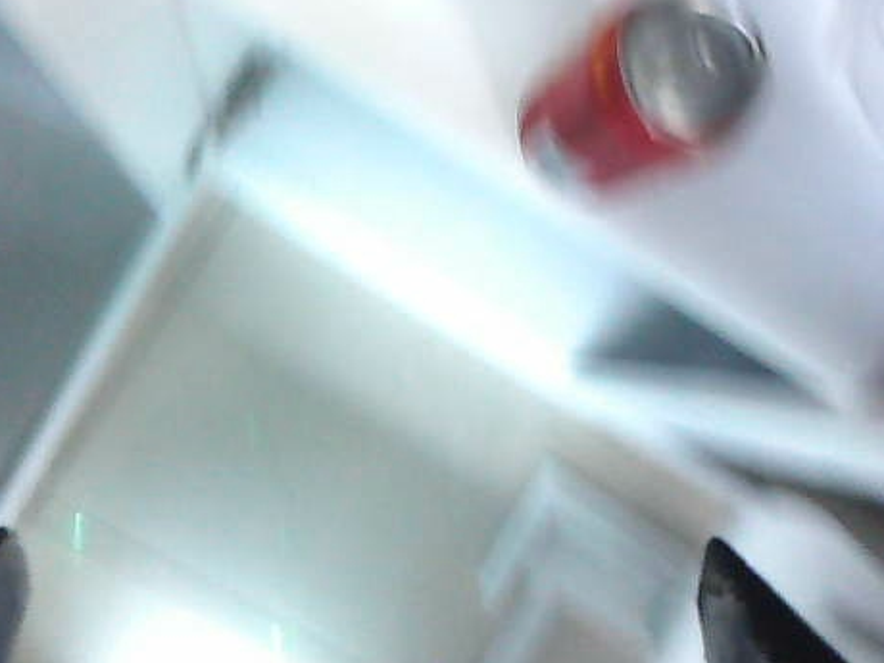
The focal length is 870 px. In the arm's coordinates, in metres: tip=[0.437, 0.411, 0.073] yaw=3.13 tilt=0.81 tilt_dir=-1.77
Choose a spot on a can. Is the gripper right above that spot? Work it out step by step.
Can: pixel (644, 87)
Spot straight below the gripper: (275, 442)
Offset right in the image ≈ 0.110 m
Offset up in the image ≈ 0.129 m
Image right, in the arm's axes = (cos(yaw), sin(yaw)) = (cos(3.13), sin(3.13)) = (-1.000, 0.012)
Image up, in the arm's axes = (-sin(yaw), cos(yaw)) = (-0.012, -1.000)
Move = offset right * image right + offset up * image up = 0.110 * (-1.000, 0.012) + 0.129 * (-0.012, -1.000) = (-0.112, -0.128) m
Goal = tip + move = (0.437, 0.411) + (-0.112, -0.128) = (0.325, 0.283) m
Distance to move = sqrt((-0.112)^2 + (-0.128)^2) = 0.170 m
Lined up (within 0.02 m)? 0.170 >= 0.02, so no
